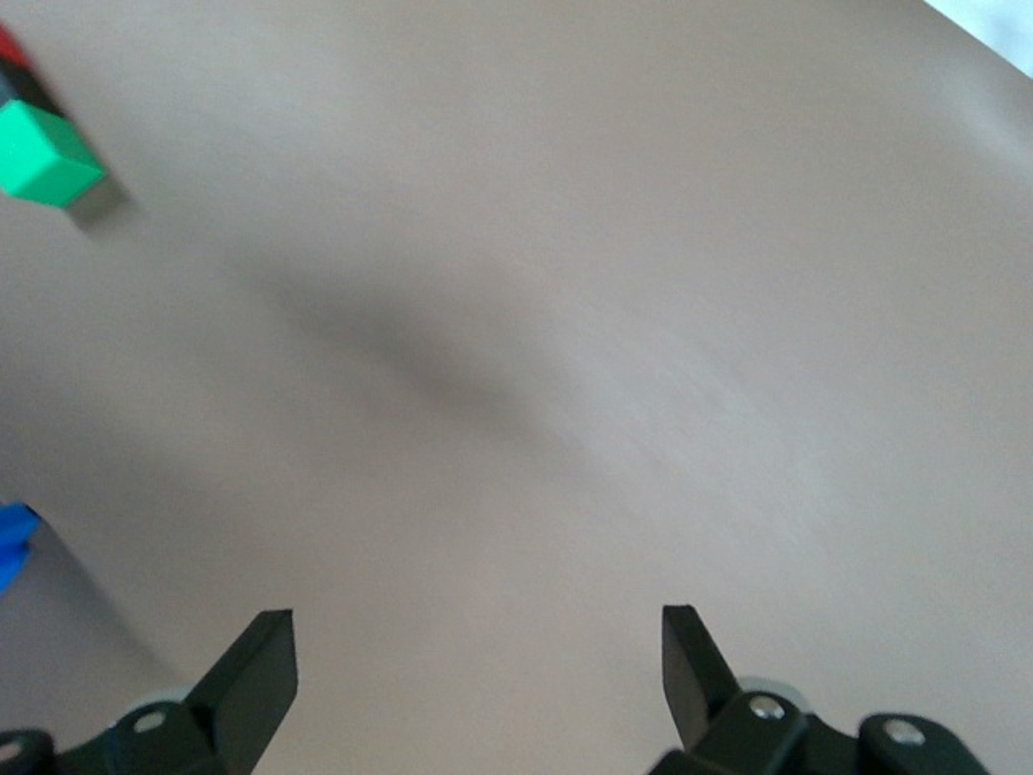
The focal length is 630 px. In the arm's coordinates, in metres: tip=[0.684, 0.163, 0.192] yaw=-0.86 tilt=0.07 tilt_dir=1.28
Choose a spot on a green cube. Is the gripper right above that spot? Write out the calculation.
Green cube: pixel (49, 168)
Where the gripper would land: (511, 473)
Error right in the image ≈ -0.237 m
Error up in the image ≈ 0.170 m
Image right, in the arm's axes = (cos(yaw), sin(yaw)) = (cos(-0.86), sin(-0.86)) = (0.652, -0.758)
Image up, in the arm's axes = (-sin(yaw), cos(yaw)) = (0.758, 0.652)
Move = error right × image right + error up × image up = -0.237 × (0.652, -0.758) + 0.170 × (0.758, 0.652) = (-0.026, 0.290) m
Target = tip + move = (0.684, 0.163) + (-0.026, 0.290) = (0.658, 0.453) m
Distance to move = √((-0.026)² + 0.290²) = 0.291 m
Lined up (within 0.02 m)? 0.291 ≥ 0.02, so no
